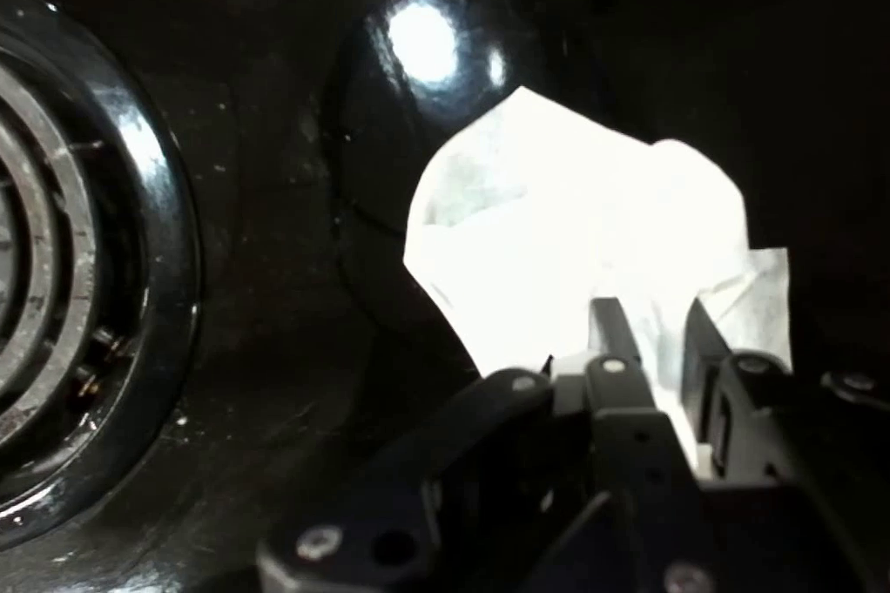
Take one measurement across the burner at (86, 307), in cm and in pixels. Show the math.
True span ~ 14.5 cm
Edge pixels: (86, 34), (86, 506)
Apparent span = 506 - 34 = 472 px
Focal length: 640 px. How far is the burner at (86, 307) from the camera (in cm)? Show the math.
Distance from the camera = focal length * true span / apparent span = 640 * 14.5 / 472 = 19.7 cm
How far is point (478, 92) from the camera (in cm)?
19.4
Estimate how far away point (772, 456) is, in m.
0.102
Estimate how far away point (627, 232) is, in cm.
17.2
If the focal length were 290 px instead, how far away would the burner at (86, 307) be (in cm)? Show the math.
Distance from the camera = focal length * true span / apparent span = 290 * 14.5 / 472 = 8.9 cm
